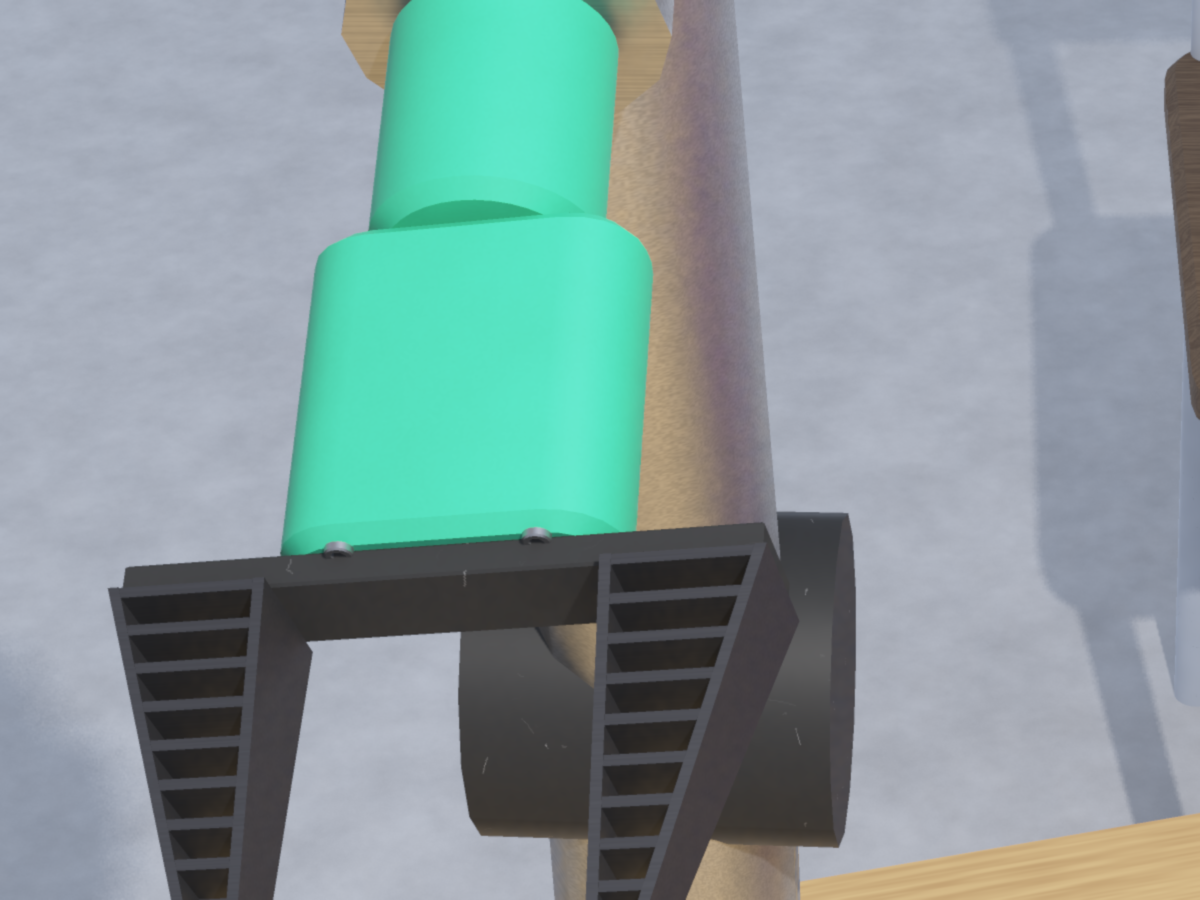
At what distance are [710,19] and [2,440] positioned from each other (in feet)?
7.005

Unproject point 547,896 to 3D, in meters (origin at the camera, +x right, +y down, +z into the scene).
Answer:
(-0.032, 0.273, 2.307)

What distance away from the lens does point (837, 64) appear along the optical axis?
326.7cm

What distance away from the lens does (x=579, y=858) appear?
897 mm

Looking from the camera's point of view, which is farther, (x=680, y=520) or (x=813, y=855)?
(x=813, y=855)

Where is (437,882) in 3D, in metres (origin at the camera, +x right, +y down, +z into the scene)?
(-0.100, 0.267, 2.325)

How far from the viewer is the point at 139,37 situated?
3.399 metres

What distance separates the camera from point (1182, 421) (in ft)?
7.661

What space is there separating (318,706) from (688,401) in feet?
5.666

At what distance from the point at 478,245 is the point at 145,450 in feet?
7.095

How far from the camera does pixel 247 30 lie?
3398 mm

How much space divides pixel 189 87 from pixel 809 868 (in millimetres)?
1244

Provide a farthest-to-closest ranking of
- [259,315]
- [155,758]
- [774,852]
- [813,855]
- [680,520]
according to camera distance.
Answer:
[259,315]
[813,855]
[774,852]
[680,520]
[155,758]

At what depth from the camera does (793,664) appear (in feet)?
2.790

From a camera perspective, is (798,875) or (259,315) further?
(259,315)

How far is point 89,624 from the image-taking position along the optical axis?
259.2 centimetres

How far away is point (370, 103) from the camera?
325.6 centimetres

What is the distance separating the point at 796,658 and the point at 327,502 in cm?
24.5

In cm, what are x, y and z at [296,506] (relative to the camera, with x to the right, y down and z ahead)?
(-5.1, 0.9, 63.0)

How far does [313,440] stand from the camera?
0.635m

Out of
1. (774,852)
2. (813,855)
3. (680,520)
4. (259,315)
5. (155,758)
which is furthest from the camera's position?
(259,315)

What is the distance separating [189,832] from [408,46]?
151mm
